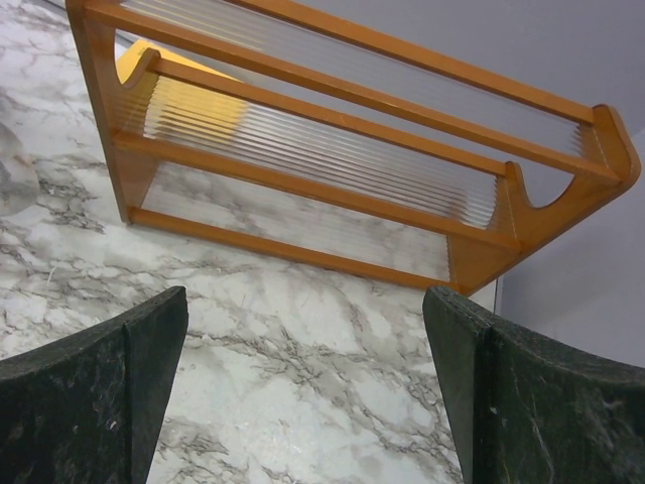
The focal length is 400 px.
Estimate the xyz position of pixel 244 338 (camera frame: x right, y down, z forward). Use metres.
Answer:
(-0.099, 0.116, 0.489)

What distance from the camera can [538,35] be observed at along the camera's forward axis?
510 millimetres

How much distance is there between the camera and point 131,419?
0.10 metres

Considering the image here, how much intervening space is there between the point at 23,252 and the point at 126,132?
213 millimetres

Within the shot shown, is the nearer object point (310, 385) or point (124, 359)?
point (124, 359)

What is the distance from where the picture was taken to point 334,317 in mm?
538

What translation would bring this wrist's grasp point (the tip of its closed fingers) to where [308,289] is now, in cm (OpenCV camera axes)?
(-1.5, 4.5, 39.8)

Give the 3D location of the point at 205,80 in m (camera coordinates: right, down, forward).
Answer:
(-0.141, -0.193, 0.466)

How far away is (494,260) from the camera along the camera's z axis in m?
0.52

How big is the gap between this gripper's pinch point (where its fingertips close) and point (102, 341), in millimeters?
73

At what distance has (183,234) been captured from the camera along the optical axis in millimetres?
524

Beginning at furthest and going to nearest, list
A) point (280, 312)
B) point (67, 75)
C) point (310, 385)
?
point (67, 75), point (280, 312), point (310, 385)

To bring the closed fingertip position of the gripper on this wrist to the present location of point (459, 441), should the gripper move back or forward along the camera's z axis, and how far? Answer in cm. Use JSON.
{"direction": "back", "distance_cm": 3.3}

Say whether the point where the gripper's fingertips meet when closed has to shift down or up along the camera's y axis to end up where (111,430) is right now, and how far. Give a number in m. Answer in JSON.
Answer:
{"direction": "down", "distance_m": 0.026}

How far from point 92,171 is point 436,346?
0.56m

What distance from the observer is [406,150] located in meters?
0.55

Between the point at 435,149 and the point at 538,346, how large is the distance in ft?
1.49

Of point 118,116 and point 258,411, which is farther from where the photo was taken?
point 258,411

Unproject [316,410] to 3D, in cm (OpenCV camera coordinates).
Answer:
(-0.9, 19.9, 47.1)

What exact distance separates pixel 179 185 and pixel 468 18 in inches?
17.92

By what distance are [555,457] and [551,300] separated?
59.1cm

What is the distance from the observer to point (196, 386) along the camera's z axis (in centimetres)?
44.6

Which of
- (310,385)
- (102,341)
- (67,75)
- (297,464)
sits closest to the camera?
(102,341)

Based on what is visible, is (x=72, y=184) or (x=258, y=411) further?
(x=72, y=184)

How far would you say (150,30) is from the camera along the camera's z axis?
11.25 inches

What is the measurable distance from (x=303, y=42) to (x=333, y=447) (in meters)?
0.43

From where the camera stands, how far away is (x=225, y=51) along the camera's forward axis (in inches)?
11.62
